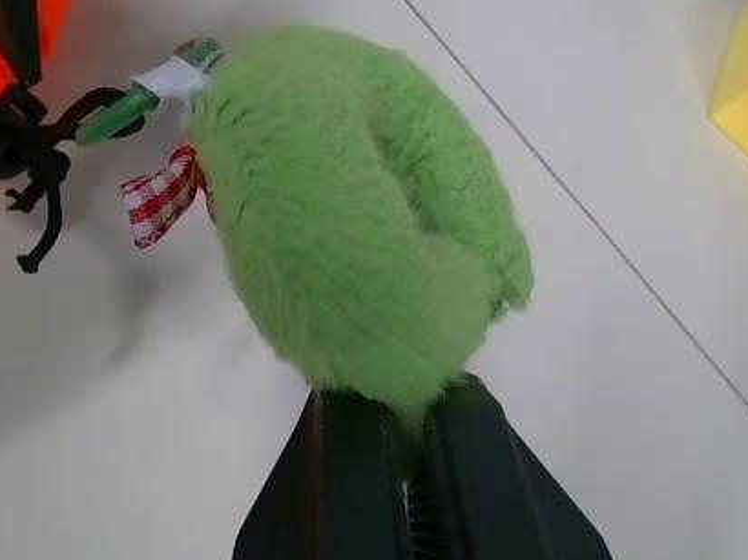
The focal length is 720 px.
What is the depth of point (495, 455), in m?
0.072
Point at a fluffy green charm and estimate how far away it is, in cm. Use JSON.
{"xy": [378, 252], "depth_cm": 7.9}
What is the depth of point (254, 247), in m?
0.081
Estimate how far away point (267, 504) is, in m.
0.070
